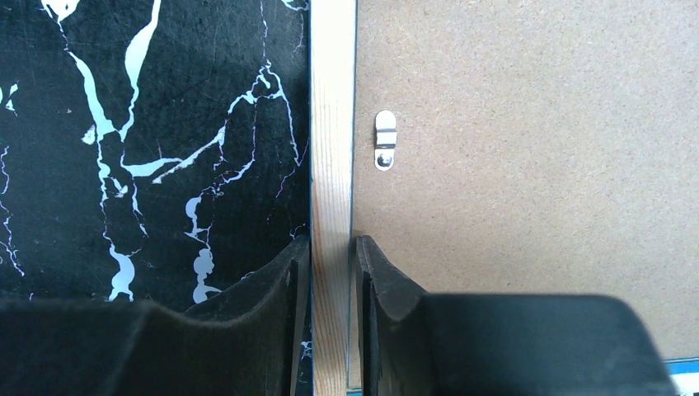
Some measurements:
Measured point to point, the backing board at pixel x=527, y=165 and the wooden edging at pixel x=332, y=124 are 0.09 meters apart.
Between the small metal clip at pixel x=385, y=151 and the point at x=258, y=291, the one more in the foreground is the point at x=258, y=291.
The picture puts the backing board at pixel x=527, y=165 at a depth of 0.16 meters.
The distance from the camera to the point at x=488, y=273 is 0.17 meters.
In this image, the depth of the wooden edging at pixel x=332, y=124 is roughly 0.14 meters.
